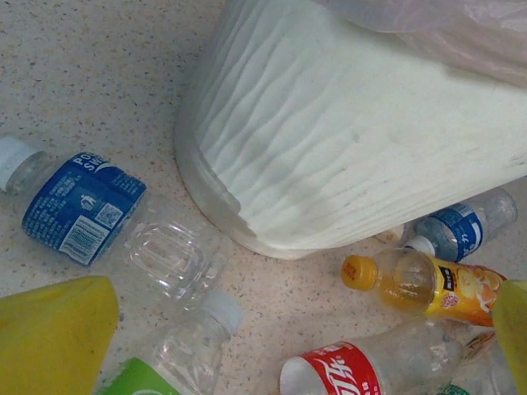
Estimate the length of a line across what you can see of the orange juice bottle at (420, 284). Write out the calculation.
Actual span ≈ 5.4 cm
Opposite edges: (414, 311), (428, 255)
Apparent span = √((428 - 414)² + (311 - 255)²) = 58 px
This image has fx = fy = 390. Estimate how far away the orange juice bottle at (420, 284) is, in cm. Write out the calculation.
Depth = focal length × actual span / apparent span = 390 × 5.4 / 58 = 36.3 cm
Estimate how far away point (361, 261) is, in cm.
34.4
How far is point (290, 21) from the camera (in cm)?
18.7
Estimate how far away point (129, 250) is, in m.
0.242
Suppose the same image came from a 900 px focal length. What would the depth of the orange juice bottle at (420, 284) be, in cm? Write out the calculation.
Depth = focal length × actual span / apparent span = 900 × 5.4 / 58 = 83.8 cm
